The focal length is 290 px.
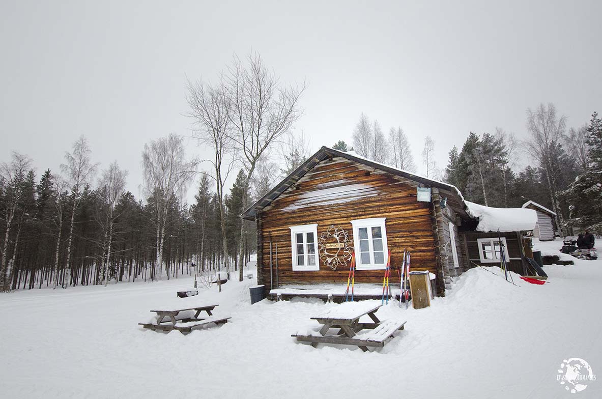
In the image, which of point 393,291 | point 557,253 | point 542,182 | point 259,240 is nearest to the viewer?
point 393,291

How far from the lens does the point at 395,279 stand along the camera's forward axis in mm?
10234

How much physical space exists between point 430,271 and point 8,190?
30.1 meters

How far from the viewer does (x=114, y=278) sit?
43312 mm

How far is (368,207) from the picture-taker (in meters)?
11.1

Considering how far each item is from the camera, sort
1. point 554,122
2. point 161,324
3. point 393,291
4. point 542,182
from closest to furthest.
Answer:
point 161,324, point 393,291, point 554,122, point 542,182

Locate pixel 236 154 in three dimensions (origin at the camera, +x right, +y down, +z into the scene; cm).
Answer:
(-442, -308, 1983)

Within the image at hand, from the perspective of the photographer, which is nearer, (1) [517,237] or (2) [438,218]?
(2) [438,218]

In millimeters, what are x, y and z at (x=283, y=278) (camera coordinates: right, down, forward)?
(-743, 3396, 12445)

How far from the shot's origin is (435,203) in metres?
10.1

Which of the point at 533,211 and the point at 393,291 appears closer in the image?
the point at 393,291

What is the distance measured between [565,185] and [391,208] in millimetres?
39509

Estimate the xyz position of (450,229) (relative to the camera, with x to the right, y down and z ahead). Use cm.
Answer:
(677, 137, 1316)

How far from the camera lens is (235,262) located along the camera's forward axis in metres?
40.1

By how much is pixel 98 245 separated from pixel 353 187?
2910 cm

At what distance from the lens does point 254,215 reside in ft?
43.9

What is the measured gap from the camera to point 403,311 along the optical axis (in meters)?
8.65

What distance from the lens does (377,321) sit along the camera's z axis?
6.85m

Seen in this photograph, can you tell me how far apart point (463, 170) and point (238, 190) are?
28.3 metres

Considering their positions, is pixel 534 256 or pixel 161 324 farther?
pixel 534 256

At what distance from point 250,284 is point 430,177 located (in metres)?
22.9

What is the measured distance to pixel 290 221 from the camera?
498 inches

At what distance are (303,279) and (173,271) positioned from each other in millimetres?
42759
